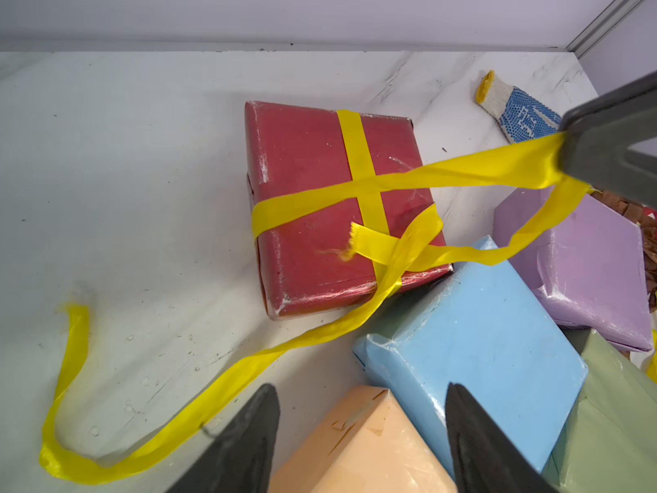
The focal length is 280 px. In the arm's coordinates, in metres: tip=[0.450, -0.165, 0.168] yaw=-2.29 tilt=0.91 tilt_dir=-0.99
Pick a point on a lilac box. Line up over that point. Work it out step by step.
Lilac box: pixel (580, 268)
Going straight down, the gripper lands at: (309, 381)
Offset right in the image ~ 0.230 m
Offset up in the image ~ 0.087 m
Image right, in the arm's axes = (cos(yaw), sin(yaw)) = (cos(-2.29), sin(-2.29)) = (-0.659, -0.752)
Image up, in the arm's axes = (-sin(yaw), cos(yaw)) = (0.752, -0.659)
Move = offset right * image right + offset up * image up = 0.230 * (-0.659, -0.752) + 0.087 * (0.752, -0.659) = (-0.086, -0.230) m
Goal = tip + move = (0.450, -0.165) + (-0.086, -0.230) = (0.364, -0.395) m
Distance to move = sqrt((-0.086)**2 + (-0.230)**2) = 0.246 m
Lined up before moving (within 0.02 m)? 0.246 >= 0.02, so no
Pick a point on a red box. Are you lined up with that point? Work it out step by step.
Red box: pixel (297, 160)
Going straight down, the gripper lands at: (309, 381)
Offset right in the image ~ -0.029 m
Offset up in the image ~ 0.133 m
Image right, in the arm's axes = (cos(yaw), sin(yaw)) = (cos(-2.29), sin(-2.29)) = (-0.659, -0.752)
Image up, in the arm's axes = (-sin(yaw), cos(yaw)) = (0.752, -0.659)
Move = offset right * image right + offset up * image up = -0.029 * (-0.659, -0.752) + 0.133 * (0.752, -0.659) = (0.119, -0.066) m
Goal = tip + move = (0.450, -0.165) + (0.119, -0.066) = (0.569, -0.231) m
Distance to move = sqrt(0.119**2 + (-0.066)**2) = 0.136 m
Lined up (within 0.02 m)? 0.136 >= 0.02, so no
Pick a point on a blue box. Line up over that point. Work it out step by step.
Blue box: pixel (470, 331)
Going straight down, the gripper lands at: (309, 381)
Offset right in the image ~ 0.100 m
Offset up in the image ~ 0.032 m
Image right, in the arm's axes = (cos(yaw), sin(yaw)) = (cos(-2.29), sin(-2.29)) = (-0.659, -0.752)
Image up, in the arm's axes = (-sin(yaw), cos(yaw)) = (0.752, -0.659)
Move = offset right * image right + offset up * image up = 0.100 * (-0.659, -0.752) + 0.032 * (0.752, -0.659) = (-0.042, -0.096) m
Goal = tip + move = (0.450, -0.165) + (-0.042, -0.096) = (0.408, -0.261) m
Distance to move = sqrt((-0.042)**2 + (-0.096)**2) = 0.105 m
Lined up before moving (within 0.02 m)? 0.105 >= 0.02, so no
